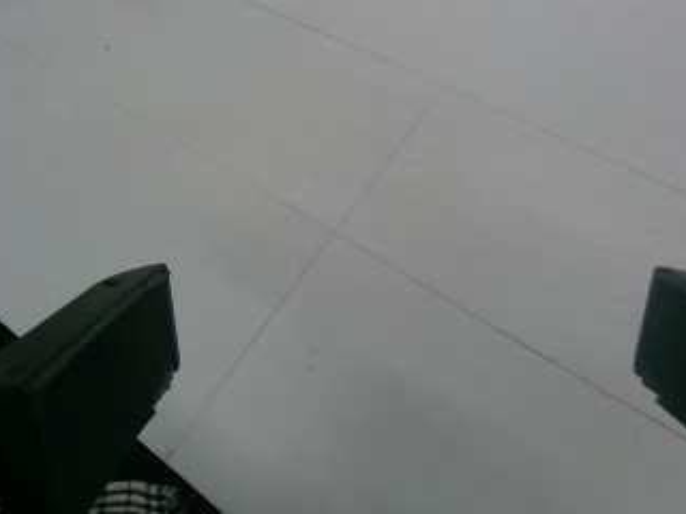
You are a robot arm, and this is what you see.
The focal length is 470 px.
What is the true 3D distance from the surface at (x=644, y=172) to the surface at (x=166, y=399)?
A) 35.6 inches
B) 8.6 inches
C) 17.5 inches
D) 72.3 inches
Answer: B) 8.6 inches
Find the difference in distance from the camera, the surface at (x=644, y=172) versus the surface at (x=78, y=354).
A) 2.1 inches
B) 5.1 inches
C) 8.1 inches
D) 3.3 inches
Answer: B) 5.1 inches
Which is nearer in depth, the surface at (x=299, y=123) or the surface at (x=406, y=407)?
A) the surface at (x=406, y=407)
B) the surface at (x=299, y=123)
Answer: A) the surface at (x=406, y=407)
How far into the scene is the surface at (x=401, y=345), counting from the camera?
A) 7.1 inches
B) 3.7 inches
C) 13.6 inches
D) 26.2 inches
Answer: A) 7.1 inches
If I'm looking through this camera, how far away is the surface at (x=166, y=399)?
A) 15.4 inches
B) 33.1 inches
C) 7.2 inches
Answer: C) 7.2 inches
how far away is the surface at (x=391, y=427) from the camera in this shot
A) 6.7 inches
B) 3.3 inches
Answer: A) 6.7 inches
how far the surface at (x=299, y=123) from the surface at (x=406, y=407)
A) 16.8 inches
B) 5.5 inches
C) 8.0 inches
D) 11.6 inches
Answer: B) 5.5 inches
